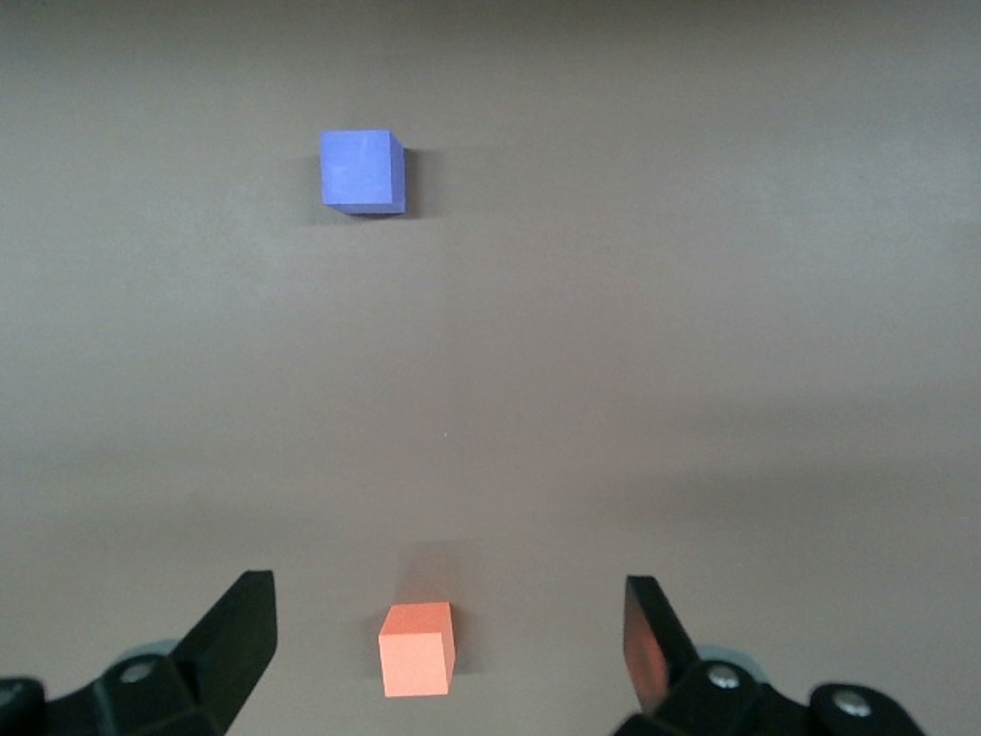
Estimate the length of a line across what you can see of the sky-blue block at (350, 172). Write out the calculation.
Physical size ≈ 7.0 cm
Edges: (322, 172), (403, 172)
Apparent size = 403 - 322 = 81 px
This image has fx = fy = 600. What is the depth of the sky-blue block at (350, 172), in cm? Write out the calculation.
Depth = focal length × physical size / apparent size = 600 × 7.0 / 81 = 51.9 cm
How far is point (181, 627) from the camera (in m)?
0.62
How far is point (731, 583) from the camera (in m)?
0.59
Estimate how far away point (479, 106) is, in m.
0.55
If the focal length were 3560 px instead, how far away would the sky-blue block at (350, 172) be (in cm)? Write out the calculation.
Depth = focal length × physical size / apparent size = 3560 × 7.0 / 81 = 307.7 cm
